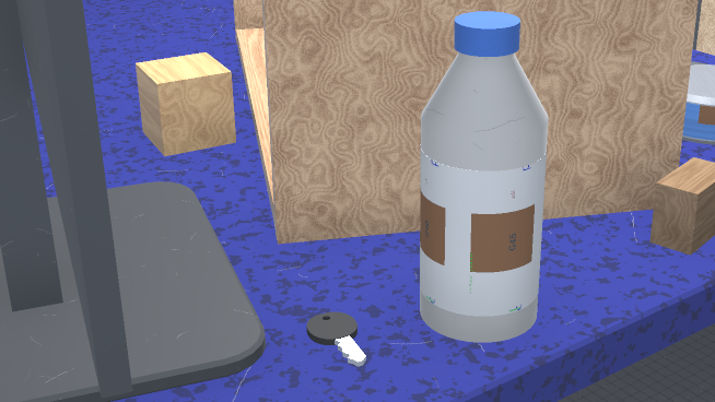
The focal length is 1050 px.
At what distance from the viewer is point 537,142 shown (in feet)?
1.573

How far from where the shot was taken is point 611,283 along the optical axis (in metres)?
0.564

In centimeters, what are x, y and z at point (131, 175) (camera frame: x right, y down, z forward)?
(-15.3, -1.7, 70.9)

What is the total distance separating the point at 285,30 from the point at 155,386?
201 millimetres

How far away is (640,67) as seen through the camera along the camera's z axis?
603 mm

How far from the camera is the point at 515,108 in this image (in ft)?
1.547

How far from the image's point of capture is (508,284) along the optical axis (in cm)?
50.2

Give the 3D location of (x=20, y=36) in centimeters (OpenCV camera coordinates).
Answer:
(-15.4, -7.5, 47.7)

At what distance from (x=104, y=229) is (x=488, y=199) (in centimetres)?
26.0

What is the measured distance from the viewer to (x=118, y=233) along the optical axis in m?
0.608

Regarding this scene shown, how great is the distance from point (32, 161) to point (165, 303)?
9.8 centimetres

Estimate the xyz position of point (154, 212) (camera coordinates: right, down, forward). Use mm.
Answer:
(-122, 7, 632)

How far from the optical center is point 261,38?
94.8cm

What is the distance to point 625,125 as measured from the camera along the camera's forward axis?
0.618 m

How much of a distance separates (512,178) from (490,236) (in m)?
0.030

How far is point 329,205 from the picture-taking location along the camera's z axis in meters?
0.608
